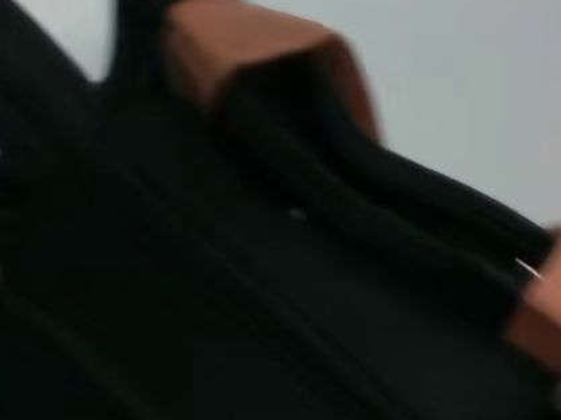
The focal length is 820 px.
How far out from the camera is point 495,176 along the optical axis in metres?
0.435

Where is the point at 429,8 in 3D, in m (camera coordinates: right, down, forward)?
(0.092, -0.124, 0.502)

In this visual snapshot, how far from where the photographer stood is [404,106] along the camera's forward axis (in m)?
0.458

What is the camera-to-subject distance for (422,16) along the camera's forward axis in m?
0.498

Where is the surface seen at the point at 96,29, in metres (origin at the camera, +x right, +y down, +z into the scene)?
(-0.107, -0.105, 0.475)

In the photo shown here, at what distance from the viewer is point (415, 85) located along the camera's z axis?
46.7cm

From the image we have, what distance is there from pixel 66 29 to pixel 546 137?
27.9cm

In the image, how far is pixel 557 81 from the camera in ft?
1.563

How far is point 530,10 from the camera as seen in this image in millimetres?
507

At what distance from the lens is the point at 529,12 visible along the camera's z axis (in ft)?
1.661

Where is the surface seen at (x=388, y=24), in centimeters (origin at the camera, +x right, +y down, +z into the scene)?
(6.5, -11.2, 49.2)

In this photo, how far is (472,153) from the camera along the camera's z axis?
1.452 ft

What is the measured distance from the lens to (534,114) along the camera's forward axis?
0.461 metres
